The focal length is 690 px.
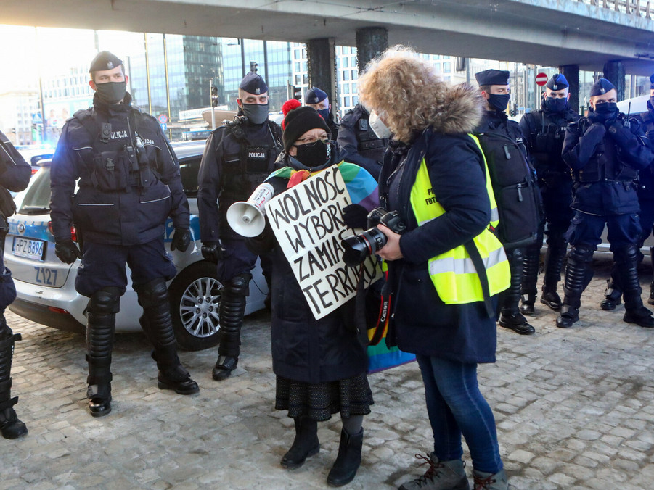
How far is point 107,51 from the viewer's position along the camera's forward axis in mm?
4712

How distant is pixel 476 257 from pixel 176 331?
345 cm

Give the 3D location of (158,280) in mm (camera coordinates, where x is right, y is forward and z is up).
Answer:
(-1156, 4812, -247)

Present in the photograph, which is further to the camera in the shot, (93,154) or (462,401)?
(93,154)

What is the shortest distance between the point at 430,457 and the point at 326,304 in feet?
3.01

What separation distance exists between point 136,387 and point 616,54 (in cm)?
3434

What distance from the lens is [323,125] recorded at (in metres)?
3.37

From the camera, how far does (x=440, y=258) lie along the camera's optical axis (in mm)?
2854

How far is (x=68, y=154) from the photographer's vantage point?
178 inches

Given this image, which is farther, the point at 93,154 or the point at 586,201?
the point at 586,201

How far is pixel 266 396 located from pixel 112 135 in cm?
201

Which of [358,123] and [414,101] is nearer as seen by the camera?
[414,101]

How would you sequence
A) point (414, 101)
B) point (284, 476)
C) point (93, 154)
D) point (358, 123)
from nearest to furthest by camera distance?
point (414, 101), point (284, 476), point (93, 154), point (358, 123)

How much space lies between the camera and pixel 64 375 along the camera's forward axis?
5334 millimetres

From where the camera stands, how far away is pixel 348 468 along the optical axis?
11.1 feet

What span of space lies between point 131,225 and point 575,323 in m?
3.96

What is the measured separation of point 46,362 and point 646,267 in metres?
6.70

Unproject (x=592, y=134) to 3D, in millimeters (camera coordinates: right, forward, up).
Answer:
(2276, 5885, 948)

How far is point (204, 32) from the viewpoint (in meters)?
23.0

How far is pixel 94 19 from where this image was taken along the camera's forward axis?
19.6 meters

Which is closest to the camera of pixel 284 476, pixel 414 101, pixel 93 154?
pixel 414 101

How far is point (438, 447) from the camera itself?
10.6 feet

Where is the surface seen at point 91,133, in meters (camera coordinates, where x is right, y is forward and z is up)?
(-1.54, 4.58, 0.73)
